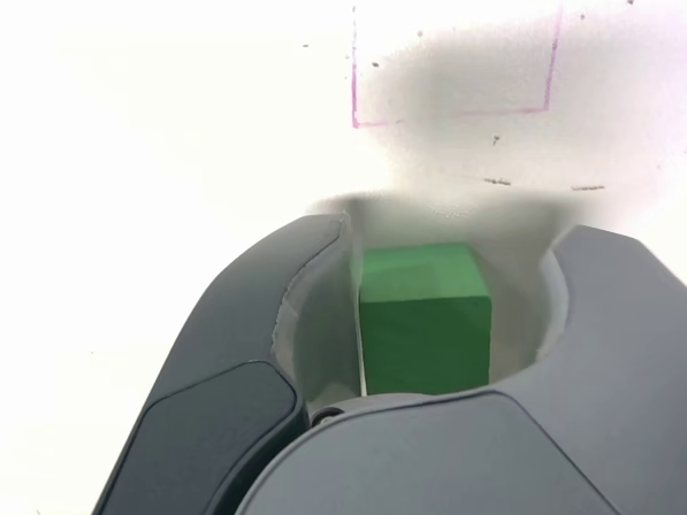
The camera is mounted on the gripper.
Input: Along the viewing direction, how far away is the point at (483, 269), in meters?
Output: 0.171
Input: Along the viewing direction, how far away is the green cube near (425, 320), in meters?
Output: 0.128
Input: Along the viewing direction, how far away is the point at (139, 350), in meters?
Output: 0.199
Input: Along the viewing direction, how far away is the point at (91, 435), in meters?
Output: 0.225
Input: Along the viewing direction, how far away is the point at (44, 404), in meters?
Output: 0.218
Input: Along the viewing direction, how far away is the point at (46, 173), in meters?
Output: 0.167
